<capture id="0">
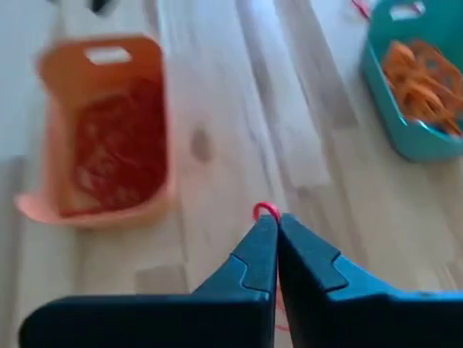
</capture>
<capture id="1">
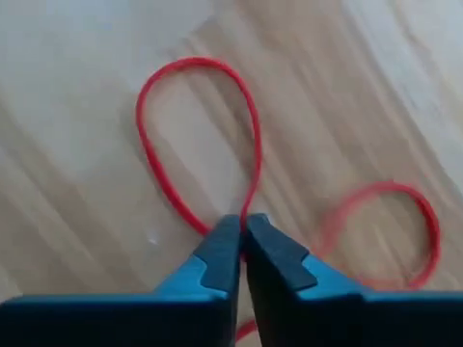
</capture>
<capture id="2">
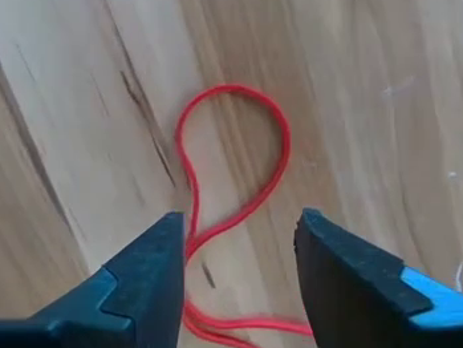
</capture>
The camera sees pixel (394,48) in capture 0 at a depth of 291 mm.
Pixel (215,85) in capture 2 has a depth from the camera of 130 mm.
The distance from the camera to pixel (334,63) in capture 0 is 324 mm.
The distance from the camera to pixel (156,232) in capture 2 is 90 mm.
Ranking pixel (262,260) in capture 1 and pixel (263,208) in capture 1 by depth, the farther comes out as pixel (263,208) in capture 1.
